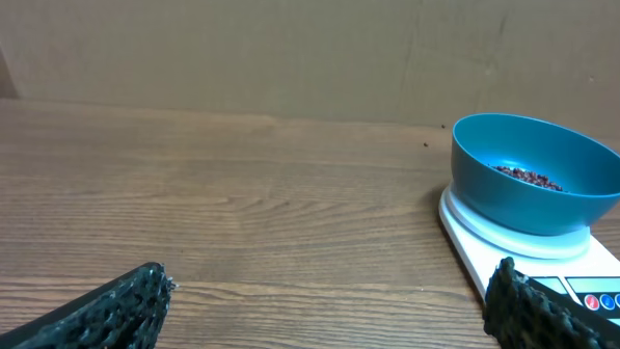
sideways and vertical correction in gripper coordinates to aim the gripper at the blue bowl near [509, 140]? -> right 8.6 inches, down 3.4 inches
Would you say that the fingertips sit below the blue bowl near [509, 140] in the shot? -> yes
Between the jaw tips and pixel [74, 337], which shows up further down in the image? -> pixel [74, 337]
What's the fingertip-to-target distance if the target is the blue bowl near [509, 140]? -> 15.6 inches
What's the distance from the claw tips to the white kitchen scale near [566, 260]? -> 12.7 inches
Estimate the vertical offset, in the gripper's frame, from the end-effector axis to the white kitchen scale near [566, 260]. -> down 6.0 inches
